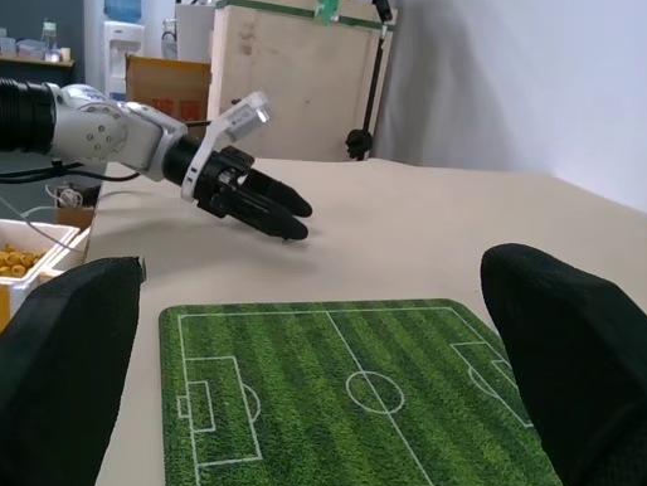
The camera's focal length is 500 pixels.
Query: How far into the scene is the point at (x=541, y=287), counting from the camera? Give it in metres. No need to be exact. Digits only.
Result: 0.08
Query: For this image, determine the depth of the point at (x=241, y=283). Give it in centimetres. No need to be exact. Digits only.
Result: 39
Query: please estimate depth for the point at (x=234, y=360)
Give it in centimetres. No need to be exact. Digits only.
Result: 29
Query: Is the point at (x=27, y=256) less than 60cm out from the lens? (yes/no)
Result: No
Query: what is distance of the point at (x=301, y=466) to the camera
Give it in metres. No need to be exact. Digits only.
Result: 0.23
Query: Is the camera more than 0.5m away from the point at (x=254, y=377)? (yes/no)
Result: No
